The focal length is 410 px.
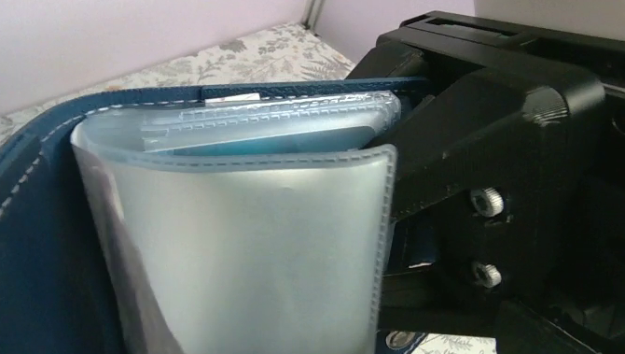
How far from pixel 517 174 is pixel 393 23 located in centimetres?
84.6

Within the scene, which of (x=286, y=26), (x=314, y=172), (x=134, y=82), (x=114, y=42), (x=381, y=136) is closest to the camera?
(x=314, y=172)

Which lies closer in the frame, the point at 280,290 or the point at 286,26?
the point at 280,290

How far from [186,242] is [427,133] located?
0.051 m

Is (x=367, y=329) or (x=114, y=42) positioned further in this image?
(x=114, y=42)

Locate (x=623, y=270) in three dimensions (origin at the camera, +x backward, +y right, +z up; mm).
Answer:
(-79, 60, -18)

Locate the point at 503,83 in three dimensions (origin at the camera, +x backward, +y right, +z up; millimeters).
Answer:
(-79, 37, 18)

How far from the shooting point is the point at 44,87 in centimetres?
53.1

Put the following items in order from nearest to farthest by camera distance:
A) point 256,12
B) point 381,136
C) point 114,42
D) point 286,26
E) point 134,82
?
point 381,136 → point 114,42 → point 134,82 → point 256,12 → point 286,26

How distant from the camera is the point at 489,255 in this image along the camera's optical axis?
0.091 meters

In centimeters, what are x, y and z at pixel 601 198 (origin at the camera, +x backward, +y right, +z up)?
(-7.9, 5.6, -0.4)

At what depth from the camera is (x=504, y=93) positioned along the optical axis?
7.7 centimetres

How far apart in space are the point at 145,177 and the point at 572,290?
9.1 cm

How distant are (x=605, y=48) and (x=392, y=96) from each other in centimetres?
4.4

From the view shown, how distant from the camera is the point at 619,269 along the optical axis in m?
0.080

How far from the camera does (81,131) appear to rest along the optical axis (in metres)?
0.066

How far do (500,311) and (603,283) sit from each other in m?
0.021

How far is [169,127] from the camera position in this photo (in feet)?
0.237

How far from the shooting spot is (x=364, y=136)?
90mm

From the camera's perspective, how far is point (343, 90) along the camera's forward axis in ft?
0.292

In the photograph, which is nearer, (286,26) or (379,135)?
(379,135)

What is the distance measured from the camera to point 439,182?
8.0 cm

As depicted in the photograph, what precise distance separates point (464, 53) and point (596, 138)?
0.110 ft
